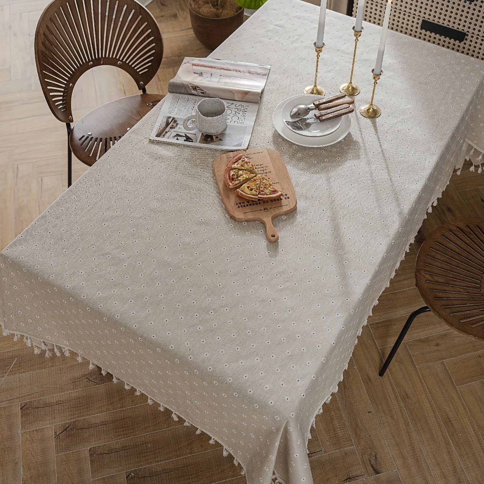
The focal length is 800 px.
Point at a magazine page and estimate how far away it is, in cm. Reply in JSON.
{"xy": [195, 137], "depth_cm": 228.1}
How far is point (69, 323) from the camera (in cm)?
205.5
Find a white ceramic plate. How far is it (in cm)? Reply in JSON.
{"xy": [308, 139], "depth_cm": 226.2}
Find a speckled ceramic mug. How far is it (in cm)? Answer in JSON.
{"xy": [208, 117], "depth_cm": 228.1}
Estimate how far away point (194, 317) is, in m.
1.927
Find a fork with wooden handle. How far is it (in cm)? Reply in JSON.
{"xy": [317, 115], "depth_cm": 227.4}
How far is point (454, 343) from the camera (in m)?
2.675
